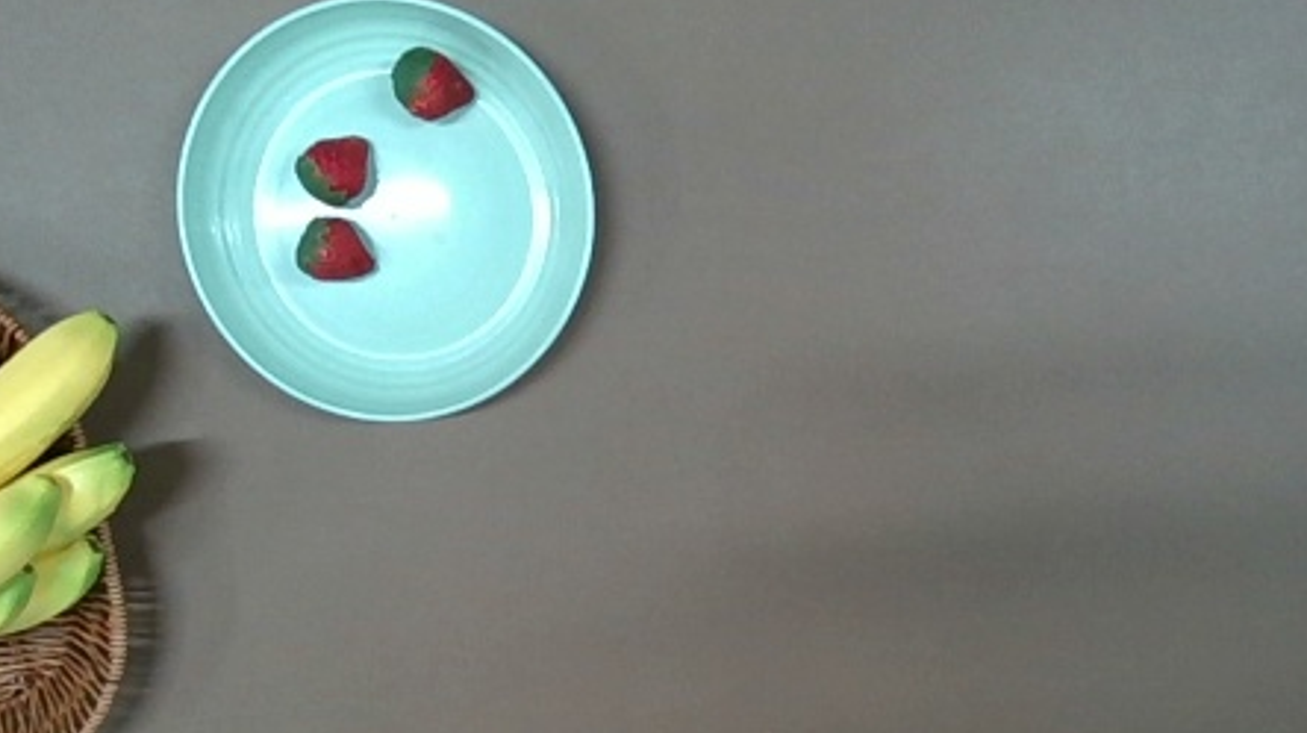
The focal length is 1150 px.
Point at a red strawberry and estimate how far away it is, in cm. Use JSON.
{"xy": [428, 83], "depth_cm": 52.6}
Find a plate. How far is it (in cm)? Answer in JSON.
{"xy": [472, 216], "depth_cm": 56.2}
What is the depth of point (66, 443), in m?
0.565
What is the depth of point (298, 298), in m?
0.568
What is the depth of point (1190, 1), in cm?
55.7
